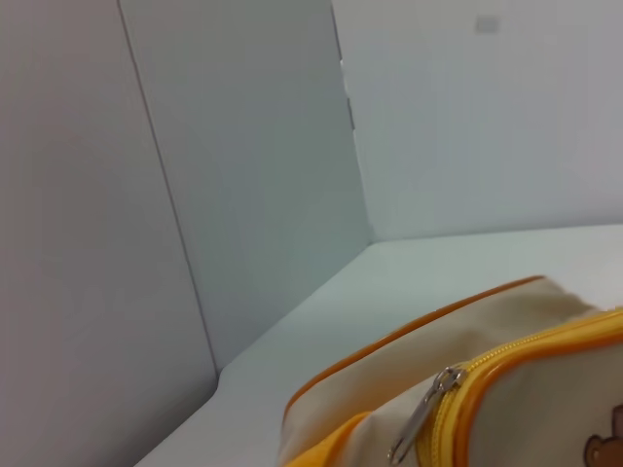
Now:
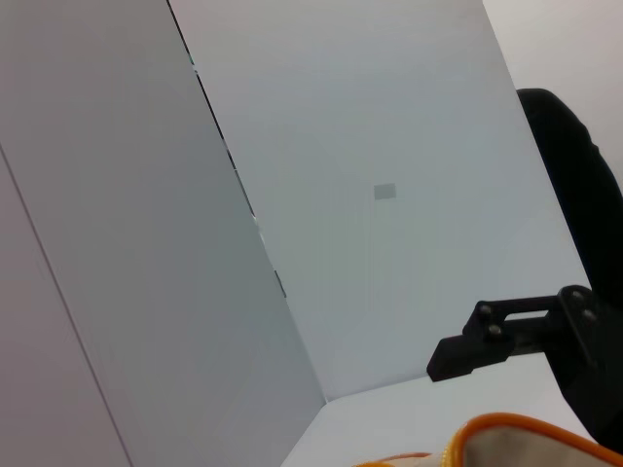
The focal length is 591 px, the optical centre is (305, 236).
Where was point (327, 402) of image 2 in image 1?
[373, 243]
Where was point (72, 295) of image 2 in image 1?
[143, 62]
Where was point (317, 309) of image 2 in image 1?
[384, 148]
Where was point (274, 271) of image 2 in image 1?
[347, 101]
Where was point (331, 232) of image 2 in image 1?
[416, 65]
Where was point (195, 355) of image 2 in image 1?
[256, 160]
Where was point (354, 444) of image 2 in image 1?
[397, 279]
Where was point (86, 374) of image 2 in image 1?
[149, 145]
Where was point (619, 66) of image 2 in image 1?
out of view
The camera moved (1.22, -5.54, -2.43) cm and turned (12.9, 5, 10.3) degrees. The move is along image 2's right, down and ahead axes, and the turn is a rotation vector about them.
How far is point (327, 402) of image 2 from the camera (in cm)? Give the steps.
In image 1: (373, 243)
Lens distortion: small
Without the rotation = (373, 243) rotated by (-12.9, -5, -10.3) degrees = (335, 370)
Shift in y = 370 - 402 = -32 px
Pixels from centre = 370 - 236 = 134 px
Depth = (focal length × move down - pixels from centre × move ahead) / shift = (591 × (-5.54) - 134 × (-2.43)) / (-32) = (-3274.14 - (-325.62)) / (-32) = -2948.52 / (-32) = 92.1 cm
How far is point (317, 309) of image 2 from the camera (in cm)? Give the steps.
In image 1: (384, 148)
Lens distortion: small
Without the rotation = (384, 148) rotated by (-12.9, -5, -10.3) degrees = (327, 273)
Shift in y = 273 - 309 = -36 px
Pixels from centre = 273 - 236 = 37 px
Depth = (focal length × move down - pixels from centre × move ahead) / shift = (591 × (-5.54) - 37 × (-2.43)) / (-36) = (-3274.14 - (-89.91)) / (-36) = -3184.23 / (-36) = 88.5 cm
